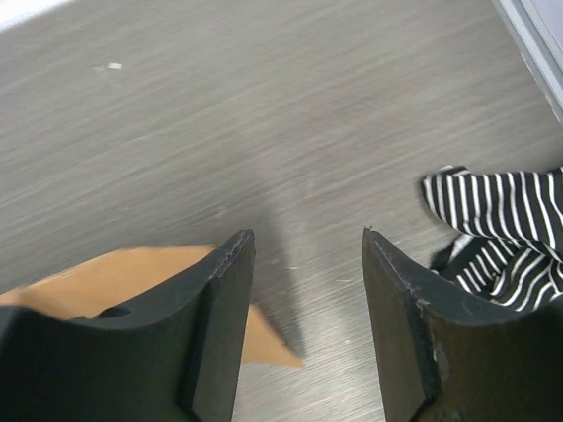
Query: If you want to line up with the striped cloth located at (547, 237), is it a left or a right move?
Result: right
Query: how far is the striped cloth located at (547, 237) in front of gripper along the direction its pointing
Result: about 8.1 centimetres
